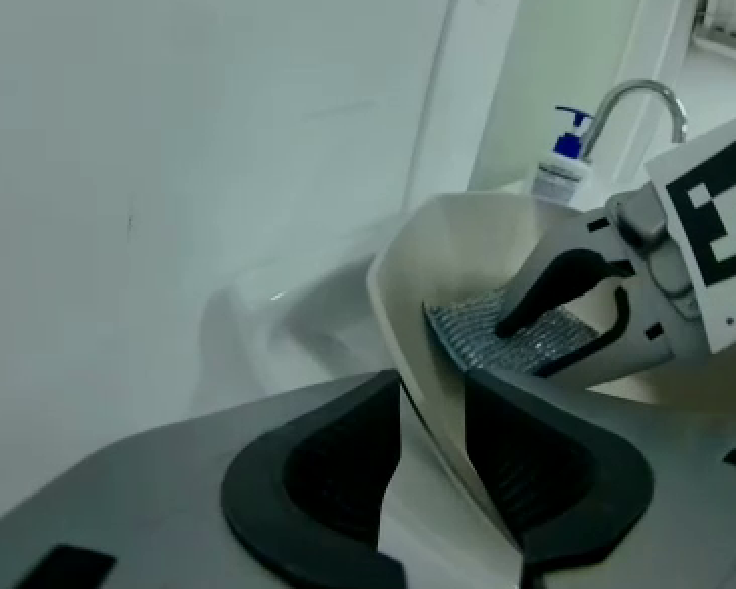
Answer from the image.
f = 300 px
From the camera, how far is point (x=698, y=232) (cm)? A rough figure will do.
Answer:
about 8 centimetres
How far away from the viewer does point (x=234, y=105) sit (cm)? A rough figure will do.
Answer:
about 13 centimetres
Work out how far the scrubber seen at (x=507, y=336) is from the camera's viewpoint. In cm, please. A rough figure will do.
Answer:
about 21 centimetres
